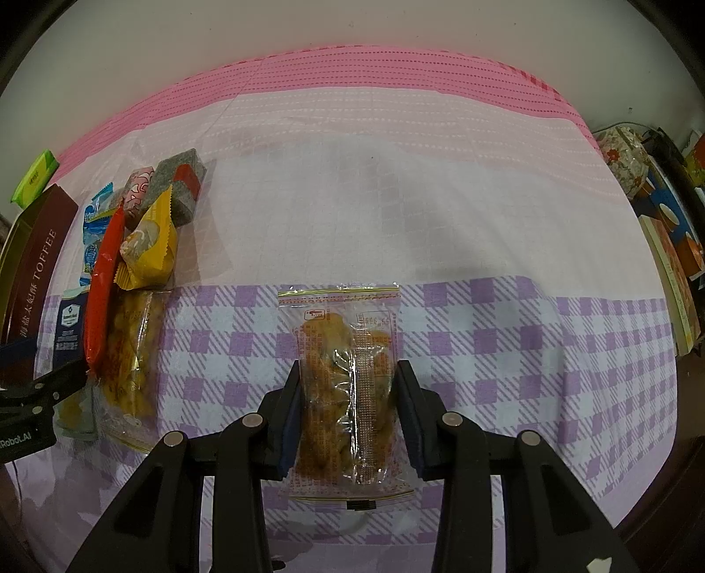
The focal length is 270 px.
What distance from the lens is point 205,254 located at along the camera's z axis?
5.79 inches

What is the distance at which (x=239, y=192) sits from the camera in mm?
165

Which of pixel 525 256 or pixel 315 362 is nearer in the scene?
pixel 315 362

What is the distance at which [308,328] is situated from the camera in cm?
11.3

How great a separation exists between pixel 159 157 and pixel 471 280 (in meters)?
0.291

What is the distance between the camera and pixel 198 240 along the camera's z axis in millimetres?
151

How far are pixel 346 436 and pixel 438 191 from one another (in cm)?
15.2

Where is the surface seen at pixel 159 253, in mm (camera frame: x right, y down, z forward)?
(-95, -23, 109)

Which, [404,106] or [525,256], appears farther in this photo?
[404,106]

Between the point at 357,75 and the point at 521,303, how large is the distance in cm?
29.7

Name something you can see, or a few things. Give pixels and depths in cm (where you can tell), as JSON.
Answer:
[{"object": "clear snack bag", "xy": [344, 366]}, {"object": "bench", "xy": [397, 212], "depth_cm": 15.4}]

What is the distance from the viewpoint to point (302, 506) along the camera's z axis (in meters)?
0.098

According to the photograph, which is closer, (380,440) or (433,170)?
(380,440)

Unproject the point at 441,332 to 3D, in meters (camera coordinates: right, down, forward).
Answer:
(0.044, 0.016, 0.127)

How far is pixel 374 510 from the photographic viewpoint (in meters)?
0.098

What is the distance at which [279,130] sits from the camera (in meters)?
0.190

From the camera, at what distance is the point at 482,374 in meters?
0.117

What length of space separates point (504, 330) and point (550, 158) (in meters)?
0.207
